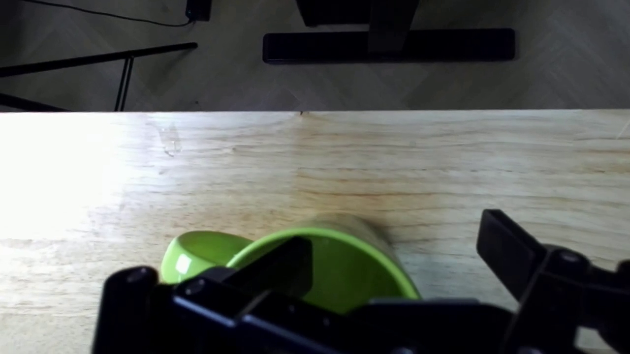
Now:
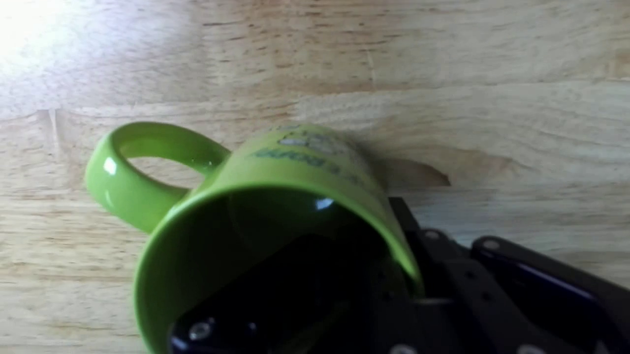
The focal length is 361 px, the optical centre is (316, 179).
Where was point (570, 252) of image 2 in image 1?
out of view
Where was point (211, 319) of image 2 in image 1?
on the gripper
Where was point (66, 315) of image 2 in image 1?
out of view
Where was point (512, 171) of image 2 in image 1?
out of view
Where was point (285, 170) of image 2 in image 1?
moved
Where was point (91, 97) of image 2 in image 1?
out of view
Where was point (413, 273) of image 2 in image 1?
on the gripper
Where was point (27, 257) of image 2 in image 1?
out of view
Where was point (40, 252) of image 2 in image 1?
out of view
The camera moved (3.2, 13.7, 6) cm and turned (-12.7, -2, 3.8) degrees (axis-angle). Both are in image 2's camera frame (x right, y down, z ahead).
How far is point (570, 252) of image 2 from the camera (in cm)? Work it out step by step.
Same point in image 1: out of view, so can't triangulate
Depth: about 18.8 cm
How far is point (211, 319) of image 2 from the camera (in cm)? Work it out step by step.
Same point in image 1: it moves with the camera, so can't triangulate
Depth: about 8.8 cm
